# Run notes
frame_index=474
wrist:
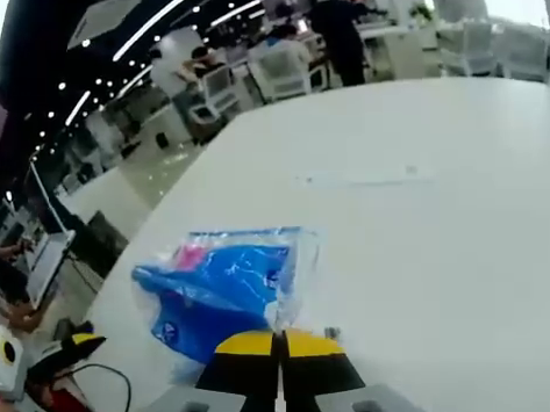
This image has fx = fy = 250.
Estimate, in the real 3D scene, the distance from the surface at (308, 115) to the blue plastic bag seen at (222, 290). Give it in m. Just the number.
0.73

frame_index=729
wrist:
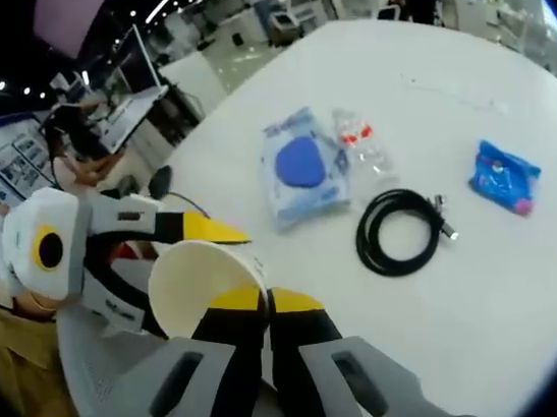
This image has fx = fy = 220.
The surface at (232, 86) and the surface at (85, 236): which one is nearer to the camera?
surface at (85, 236)

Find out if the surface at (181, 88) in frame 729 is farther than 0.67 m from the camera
yes

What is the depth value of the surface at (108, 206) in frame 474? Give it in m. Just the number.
1.69

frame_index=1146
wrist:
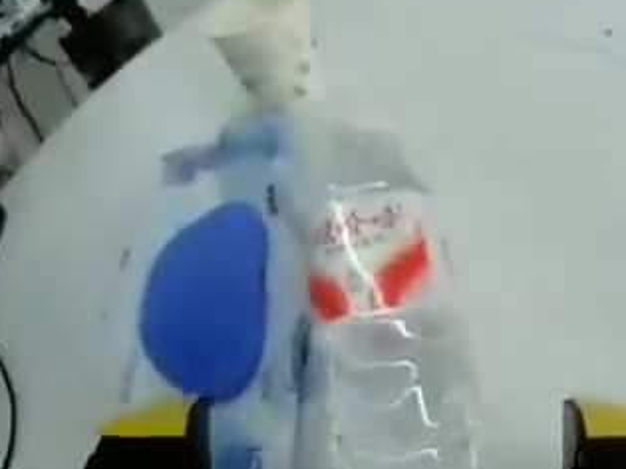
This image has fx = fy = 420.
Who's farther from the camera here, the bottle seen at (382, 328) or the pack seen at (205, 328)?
pack

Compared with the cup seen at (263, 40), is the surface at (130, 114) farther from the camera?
yes

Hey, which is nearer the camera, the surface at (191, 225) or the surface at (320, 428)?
surface at (320, 428)

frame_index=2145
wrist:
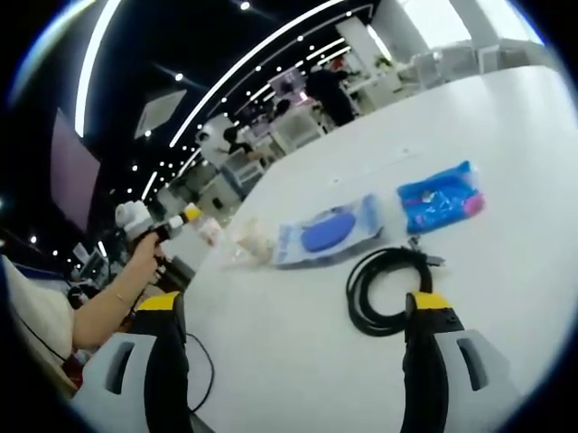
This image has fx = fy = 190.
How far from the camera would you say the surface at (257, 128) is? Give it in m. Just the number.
3.34

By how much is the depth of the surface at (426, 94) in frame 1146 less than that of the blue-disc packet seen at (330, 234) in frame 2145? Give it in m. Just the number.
0.07

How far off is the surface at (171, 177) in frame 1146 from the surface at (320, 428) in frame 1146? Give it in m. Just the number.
0.19

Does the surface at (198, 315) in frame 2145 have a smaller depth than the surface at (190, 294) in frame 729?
no

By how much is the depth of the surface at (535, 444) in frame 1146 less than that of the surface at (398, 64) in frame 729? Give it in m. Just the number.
0.27

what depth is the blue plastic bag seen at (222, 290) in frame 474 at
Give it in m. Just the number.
0.12

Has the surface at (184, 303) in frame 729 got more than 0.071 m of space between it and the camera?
yes

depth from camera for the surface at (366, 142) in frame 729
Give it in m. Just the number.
0.25

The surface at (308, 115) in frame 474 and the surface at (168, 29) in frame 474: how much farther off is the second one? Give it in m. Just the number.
3.16

